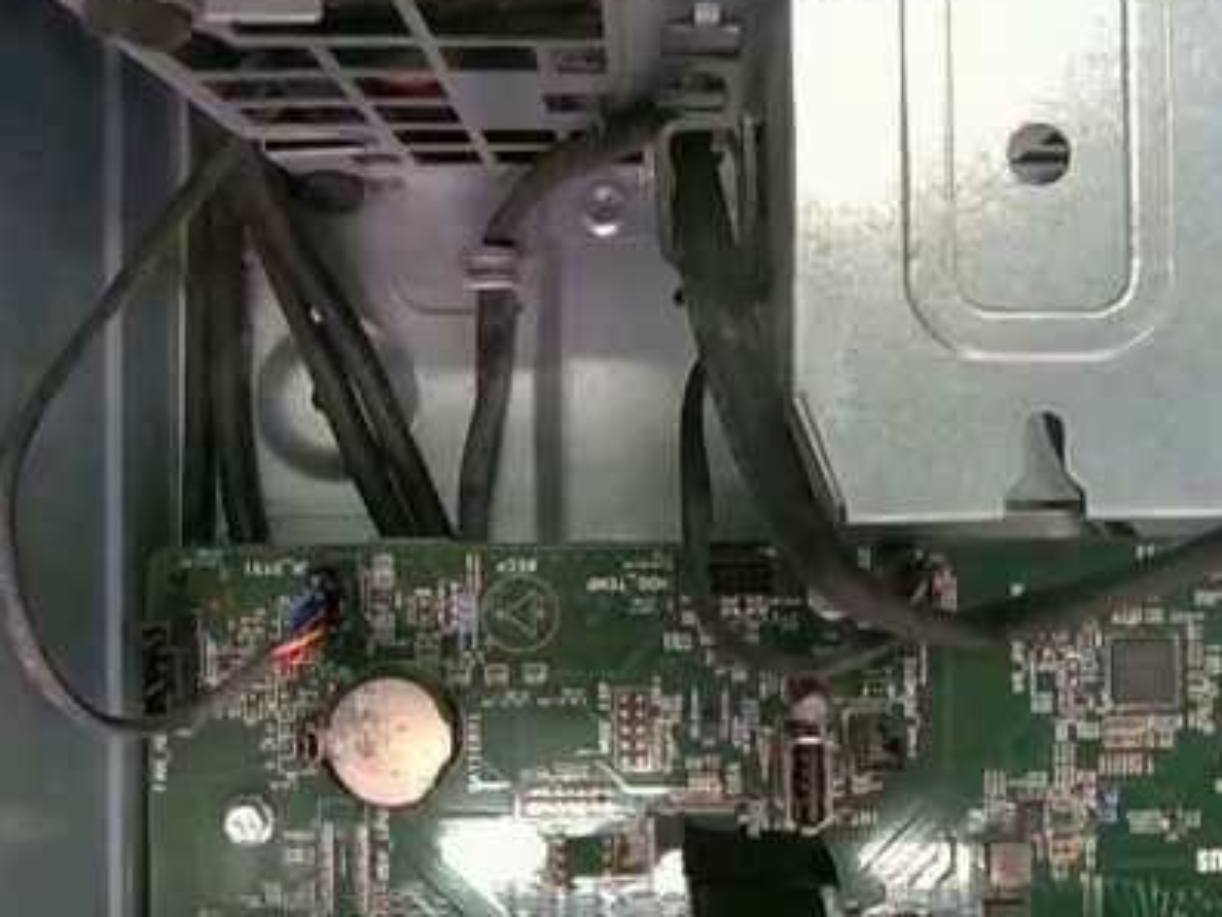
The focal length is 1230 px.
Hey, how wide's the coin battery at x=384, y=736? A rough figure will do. Something like 2 centimetres.
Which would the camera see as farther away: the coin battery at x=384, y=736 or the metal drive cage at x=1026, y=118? It's the coin battery.
